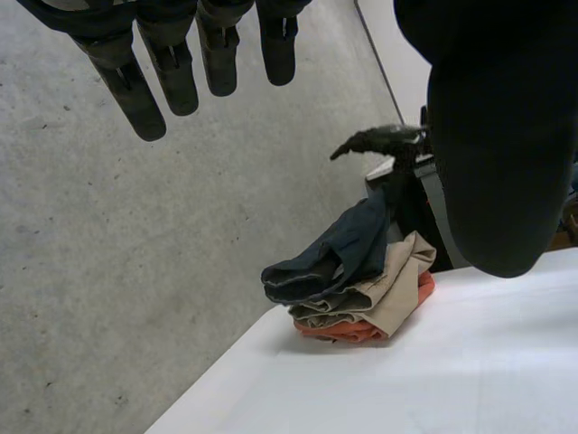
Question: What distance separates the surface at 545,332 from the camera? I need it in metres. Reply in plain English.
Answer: The estimated depth of the surface at 545,332 from the camera is 0.431 metres.

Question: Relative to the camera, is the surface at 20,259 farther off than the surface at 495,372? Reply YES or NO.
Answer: YES

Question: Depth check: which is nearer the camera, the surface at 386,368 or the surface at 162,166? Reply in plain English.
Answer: Depth-wise, of the surface at 386,368 and the surface at 162,166, the nearer is the surface at 386,368.

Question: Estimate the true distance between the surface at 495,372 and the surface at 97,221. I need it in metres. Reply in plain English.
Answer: The segment joining the surface at 495,372 and the surface at 97,221 has a length of 0.671 metres.

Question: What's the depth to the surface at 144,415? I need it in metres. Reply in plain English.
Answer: Along the camera's viewing axis, the surface at 144,415 is 0.631 metres out.

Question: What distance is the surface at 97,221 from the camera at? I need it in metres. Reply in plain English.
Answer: From where the picture was taken, the surface at 97,221 is about 0.660 metres away.

